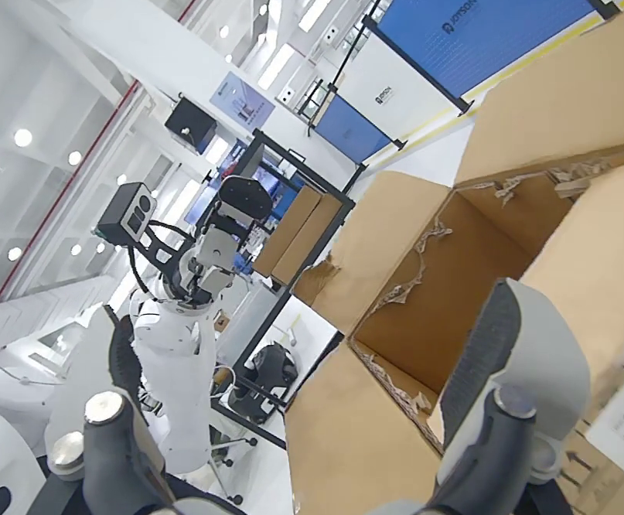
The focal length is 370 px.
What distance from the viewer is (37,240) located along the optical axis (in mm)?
5851

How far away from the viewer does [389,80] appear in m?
3.516

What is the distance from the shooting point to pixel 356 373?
1.181 feet

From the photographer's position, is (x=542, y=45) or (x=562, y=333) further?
(x=542, y=45)

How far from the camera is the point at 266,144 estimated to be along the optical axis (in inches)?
42.55

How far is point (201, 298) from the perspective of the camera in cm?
46.1

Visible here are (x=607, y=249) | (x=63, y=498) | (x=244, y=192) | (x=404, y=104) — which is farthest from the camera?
(x=404, y=104)

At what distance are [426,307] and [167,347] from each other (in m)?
0.338

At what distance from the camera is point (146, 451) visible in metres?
0.075

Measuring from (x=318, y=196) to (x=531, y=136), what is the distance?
2.615ft

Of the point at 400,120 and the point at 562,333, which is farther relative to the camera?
the point at 400,120

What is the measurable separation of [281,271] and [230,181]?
2.304ft

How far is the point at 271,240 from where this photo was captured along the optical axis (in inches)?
43.02

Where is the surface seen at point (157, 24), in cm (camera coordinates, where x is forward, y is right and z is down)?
(398.7, -163.8, -243.7)

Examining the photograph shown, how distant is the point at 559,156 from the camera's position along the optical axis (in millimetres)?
289

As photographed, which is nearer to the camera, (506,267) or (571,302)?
(571,302)

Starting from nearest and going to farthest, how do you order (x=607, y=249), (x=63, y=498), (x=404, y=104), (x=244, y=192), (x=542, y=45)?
(x=63, y=498) < (x=607, y=249) < (x=244, y=192) < (x=542, y=45) < (x=404, y=104)

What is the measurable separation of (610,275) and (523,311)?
0.155 meters

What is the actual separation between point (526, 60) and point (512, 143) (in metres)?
2.694

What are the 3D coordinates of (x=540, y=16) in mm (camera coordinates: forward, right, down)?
(2112, 1325, -1391)

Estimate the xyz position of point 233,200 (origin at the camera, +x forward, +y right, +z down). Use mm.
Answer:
(416, -85, -56)

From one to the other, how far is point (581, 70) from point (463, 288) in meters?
0.270

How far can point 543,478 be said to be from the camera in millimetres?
72
